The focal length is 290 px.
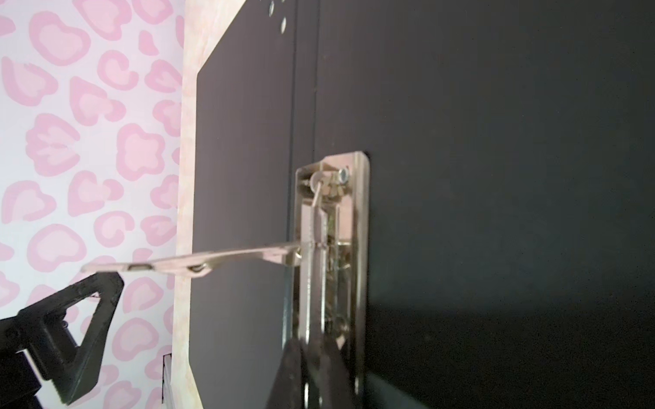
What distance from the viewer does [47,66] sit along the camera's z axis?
0.399 metres

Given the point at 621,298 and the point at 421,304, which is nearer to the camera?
the point at 621,298

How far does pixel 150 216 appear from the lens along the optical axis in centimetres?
50.0

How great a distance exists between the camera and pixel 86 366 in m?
0.173

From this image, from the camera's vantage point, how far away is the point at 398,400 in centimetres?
8.1

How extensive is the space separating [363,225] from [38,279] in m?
0.576

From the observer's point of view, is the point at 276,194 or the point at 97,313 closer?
the point at 276,194

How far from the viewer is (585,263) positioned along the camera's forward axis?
0.050m

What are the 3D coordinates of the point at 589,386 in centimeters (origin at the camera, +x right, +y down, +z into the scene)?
(4.1, 2.6, 5.0)

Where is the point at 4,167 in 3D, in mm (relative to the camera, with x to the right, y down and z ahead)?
(-468, -51, 388)

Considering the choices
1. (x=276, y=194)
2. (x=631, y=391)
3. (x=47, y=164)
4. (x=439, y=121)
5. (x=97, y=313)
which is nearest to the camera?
(x=631, y=391)

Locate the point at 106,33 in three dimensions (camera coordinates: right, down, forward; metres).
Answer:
(-0.357, -0.258, 0.433)

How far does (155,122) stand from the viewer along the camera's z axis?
0.486 m

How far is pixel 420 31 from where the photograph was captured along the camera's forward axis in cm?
7.4

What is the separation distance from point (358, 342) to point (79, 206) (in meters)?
0.540

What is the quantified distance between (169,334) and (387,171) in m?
0.603

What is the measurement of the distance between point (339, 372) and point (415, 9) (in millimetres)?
91

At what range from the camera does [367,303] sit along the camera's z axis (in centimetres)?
9.0

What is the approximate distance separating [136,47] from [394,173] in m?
0.561

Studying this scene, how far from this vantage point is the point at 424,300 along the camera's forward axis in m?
0.074

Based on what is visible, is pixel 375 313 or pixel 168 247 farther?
pixel 168 247

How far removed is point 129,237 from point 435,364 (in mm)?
555

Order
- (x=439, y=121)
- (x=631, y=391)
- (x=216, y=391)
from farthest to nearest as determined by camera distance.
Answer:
(x=216, y=391), (x=439, y=121), (x=631, y=391)
